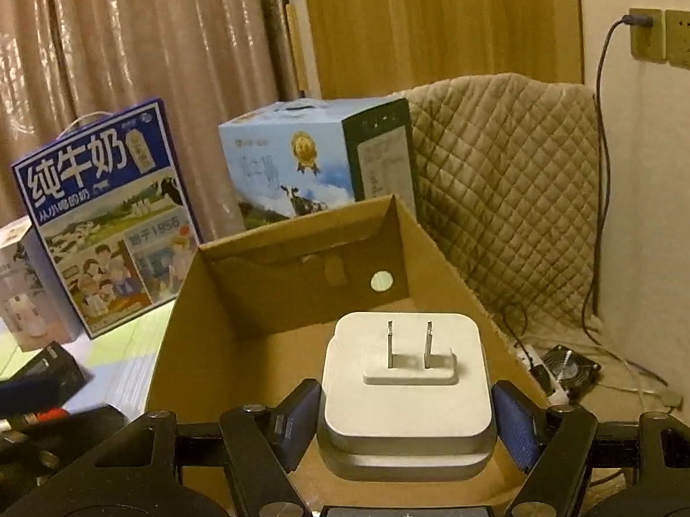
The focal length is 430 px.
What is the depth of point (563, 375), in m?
0.748
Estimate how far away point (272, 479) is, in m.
0.066
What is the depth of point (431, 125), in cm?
67.1
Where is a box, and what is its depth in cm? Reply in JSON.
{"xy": [292, 284], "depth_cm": 45.0}
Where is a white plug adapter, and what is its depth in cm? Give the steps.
Pixel: (408, 405)
Edge pixels: (321, 397), (491, 397)
Size in pixels = 491 - 321 = 170 px
Real size ≈ 5.0 cm
Distance from the camera = focal length * real size / size in pixels = 430 * 5.0 / 170 = 12.6 cm
